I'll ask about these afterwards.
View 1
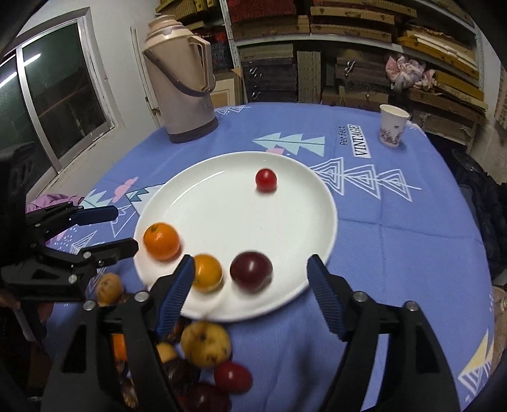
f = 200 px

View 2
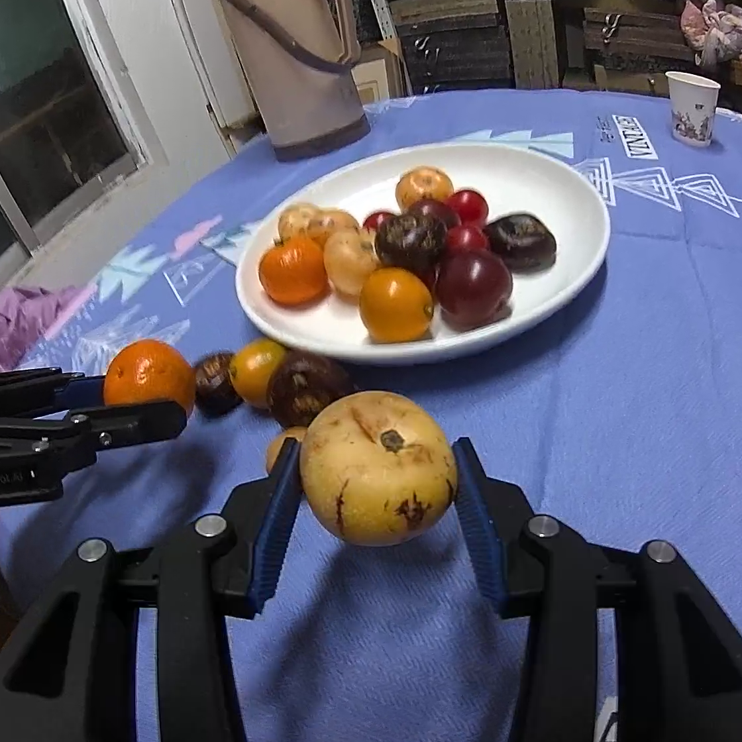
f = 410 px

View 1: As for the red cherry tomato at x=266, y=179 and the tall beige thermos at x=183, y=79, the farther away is the tall beige thermos.
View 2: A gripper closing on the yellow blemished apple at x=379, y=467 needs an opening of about 41 mm.
